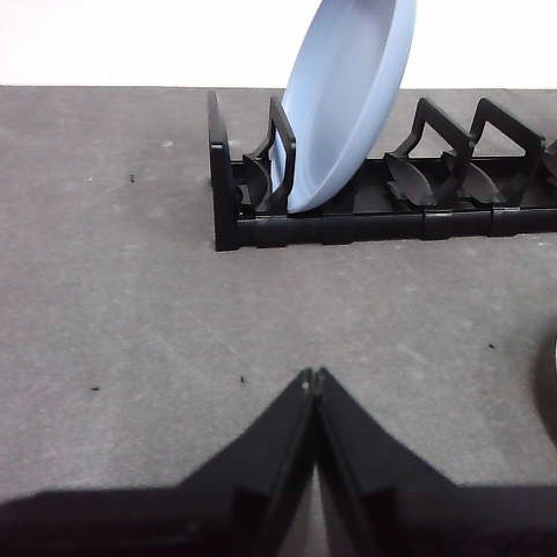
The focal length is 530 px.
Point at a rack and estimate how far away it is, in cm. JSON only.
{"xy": [453, 194], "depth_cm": 40.4}
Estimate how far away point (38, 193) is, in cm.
42.4
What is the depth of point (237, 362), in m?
0.287
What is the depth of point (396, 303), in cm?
33.9
